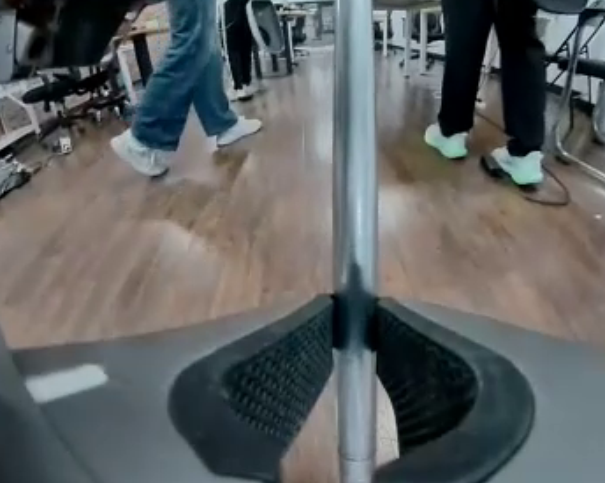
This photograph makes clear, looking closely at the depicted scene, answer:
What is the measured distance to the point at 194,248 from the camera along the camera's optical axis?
744 millimetres

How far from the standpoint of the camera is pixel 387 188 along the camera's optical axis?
801 millimetres

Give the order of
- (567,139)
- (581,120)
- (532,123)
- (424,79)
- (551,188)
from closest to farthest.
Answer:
(532,123) < (551,188) < (567,139) < (581,120) < (424,79)

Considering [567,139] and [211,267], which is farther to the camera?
[567,139]

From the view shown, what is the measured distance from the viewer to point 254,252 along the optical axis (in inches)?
27.55

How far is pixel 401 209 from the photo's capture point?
0.715 metres

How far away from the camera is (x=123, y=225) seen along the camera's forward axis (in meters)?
0.875

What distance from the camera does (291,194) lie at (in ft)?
2.840

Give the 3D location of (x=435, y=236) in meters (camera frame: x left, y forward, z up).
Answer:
(-0.329, 0.618, 0.003)

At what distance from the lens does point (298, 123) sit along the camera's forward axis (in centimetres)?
137.5

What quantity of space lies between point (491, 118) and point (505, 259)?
1073 millimetres

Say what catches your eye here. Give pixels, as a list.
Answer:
- shaft [354, 169]

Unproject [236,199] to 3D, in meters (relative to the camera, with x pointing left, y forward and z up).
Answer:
(0.223, 0.896, 0.135)

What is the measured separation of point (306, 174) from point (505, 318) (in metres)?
0.755

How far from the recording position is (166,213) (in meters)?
0.894

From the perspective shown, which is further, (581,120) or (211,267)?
(581,120)

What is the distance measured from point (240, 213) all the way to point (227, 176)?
0.272 metres

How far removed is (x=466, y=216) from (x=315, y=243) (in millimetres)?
418
